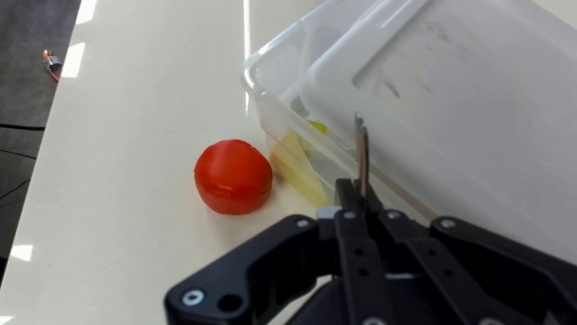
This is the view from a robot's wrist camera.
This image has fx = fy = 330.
What's the minimum gripper opening that fits around the red ball at (233, 177)? Answer in a sentence.
Answer:
To fit around the red ball at (233, 177), the fingers should spread 57 mm.
